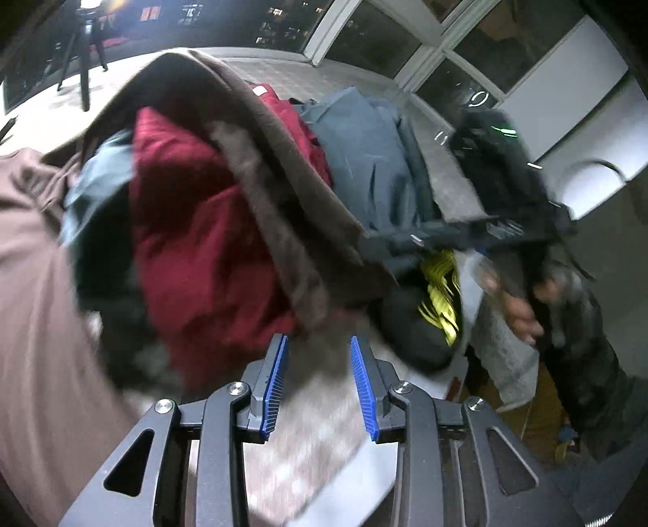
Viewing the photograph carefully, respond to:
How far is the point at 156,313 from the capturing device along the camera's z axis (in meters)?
0.111

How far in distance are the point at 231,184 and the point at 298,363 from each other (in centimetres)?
13.7

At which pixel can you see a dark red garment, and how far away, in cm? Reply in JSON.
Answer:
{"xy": [211, 251], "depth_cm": 12.3}

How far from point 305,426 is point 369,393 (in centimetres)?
12.0

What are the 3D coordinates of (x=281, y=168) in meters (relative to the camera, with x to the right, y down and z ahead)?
(-0.025, -0.061, 0.138)

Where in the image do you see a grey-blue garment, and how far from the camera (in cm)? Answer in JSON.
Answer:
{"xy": [364, 162], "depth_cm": 23.9}

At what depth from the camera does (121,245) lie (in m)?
0.099

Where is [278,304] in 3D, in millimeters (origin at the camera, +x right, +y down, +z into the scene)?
(-28, 20, 153)

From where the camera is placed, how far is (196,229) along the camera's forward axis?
0.119 meters

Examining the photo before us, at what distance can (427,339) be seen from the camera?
0.227 m

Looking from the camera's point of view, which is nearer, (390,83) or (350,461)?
(350,461)

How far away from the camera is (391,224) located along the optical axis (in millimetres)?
244

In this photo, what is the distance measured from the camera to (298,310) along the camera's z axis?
0.509ft

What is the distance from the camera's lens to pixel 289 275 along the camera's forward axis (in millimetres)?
149

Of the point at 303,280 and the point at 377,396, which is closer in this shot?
the point at 377,396

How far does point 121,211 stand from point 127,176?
19 mm

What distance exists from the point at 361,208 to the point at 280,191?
0.123 metres

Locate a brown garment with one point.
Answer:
(32, 283)

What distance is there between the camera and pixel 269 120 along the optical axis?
4.74 inches

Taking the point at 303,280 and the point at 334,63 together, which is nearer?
the point at 303,280
